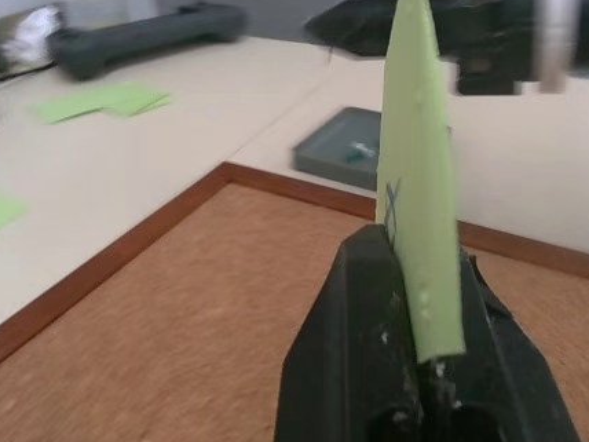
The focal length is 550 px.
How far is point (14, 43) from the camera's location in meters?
0.621

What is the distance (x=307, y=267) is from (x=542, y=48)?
149mm

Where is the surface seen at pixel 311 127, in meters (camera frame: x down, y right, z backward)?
(-0.078, 0.015, -0.451)

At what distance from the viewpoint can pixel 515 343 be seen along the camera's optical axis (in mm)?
66

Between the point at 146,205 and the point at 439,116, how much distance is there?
309 millimetres

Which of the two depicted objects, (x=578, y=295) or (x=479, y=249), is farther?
(x=479, y=249)

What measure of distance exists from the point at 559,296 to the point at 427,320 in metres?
0.212

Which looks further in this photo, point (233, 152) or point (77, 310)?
point (233, 152)

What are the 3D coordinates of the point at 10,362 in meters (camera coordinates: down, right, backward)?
(0.059, -0.118, -0.239)

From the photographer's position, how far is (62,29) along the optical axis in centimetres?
62.4

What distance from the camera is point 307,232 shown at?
301 mm

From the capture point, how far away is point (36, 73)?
0.617 meters

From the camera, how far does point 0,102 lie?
546 millimetres

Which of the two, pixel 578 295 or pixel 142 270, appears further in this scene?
pixel 142 270

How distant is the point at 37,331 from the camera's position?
0.825 ft

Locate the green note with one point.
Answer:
(417, 138)

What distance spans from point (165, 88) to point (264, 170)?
0.218 meters

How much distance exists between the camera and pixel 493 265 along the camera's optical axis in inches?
10.54
